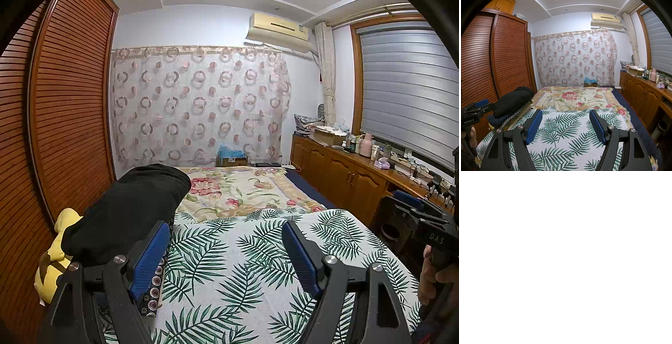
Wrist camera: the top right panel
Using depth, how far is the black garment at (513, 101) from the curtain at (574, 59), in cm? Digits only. 195.8
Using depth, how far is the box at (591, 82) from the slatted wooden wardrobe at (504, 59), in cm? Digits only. 188.7
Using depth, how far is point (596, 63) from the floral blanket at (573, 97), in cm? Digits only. 133.2
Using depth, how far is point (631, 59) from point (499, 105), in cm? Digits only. 285.8
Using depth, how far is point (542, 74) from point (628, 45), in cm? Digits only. 274.4
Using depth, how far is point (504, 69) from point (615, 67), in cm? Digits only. 246.4
